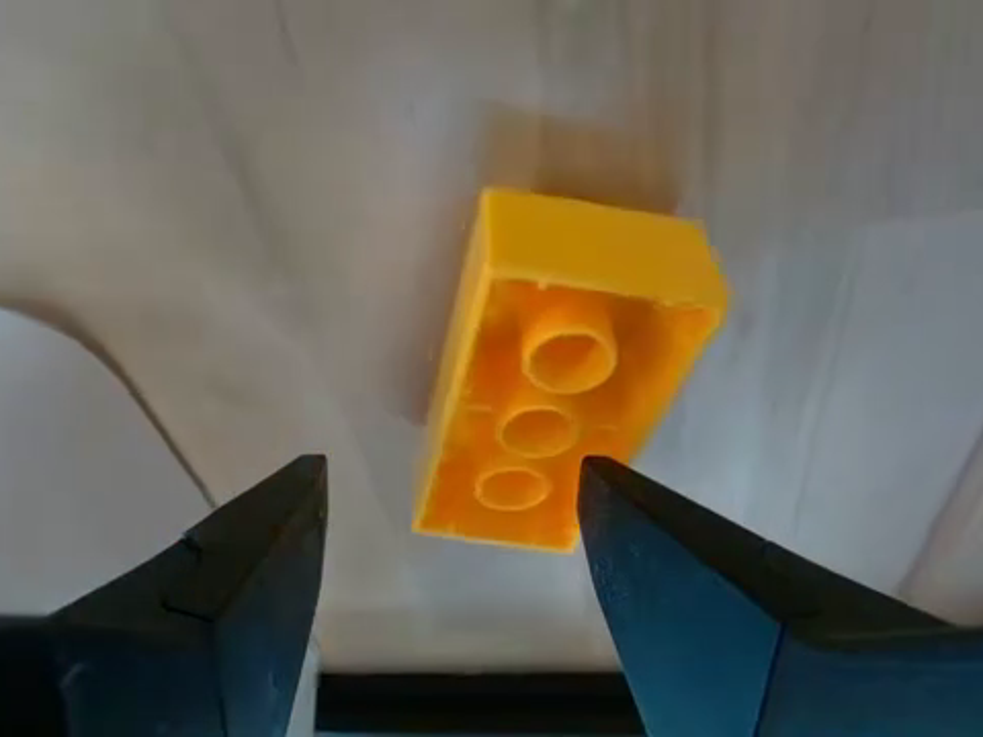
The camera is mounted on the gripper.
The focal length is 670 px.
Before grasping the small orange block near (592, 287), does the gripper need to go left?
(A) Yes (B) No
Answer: B
